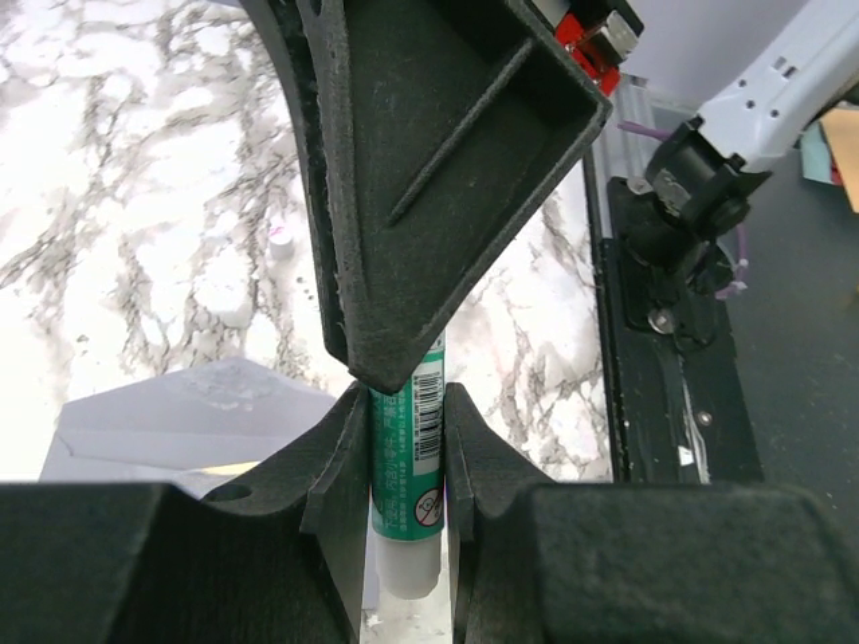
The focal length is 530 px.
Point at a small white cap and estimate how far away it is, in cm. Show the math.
Location: (407, 564)
Endpoints: (377, 566), (439, 566)
Apparent span = 439 - 377 = 62 px
True span: about 1.6 cm
Depth = focal length * true span / apparent span = 530 * 1.6 / 62 = 13.7 cm
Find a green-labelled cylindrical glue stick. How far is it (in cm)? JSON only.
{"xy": [410, 416], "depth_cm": 12.5}
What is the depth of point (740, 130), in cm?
39.7
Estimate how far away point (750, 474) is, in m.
0.44
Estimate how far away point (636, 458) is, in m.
0.43
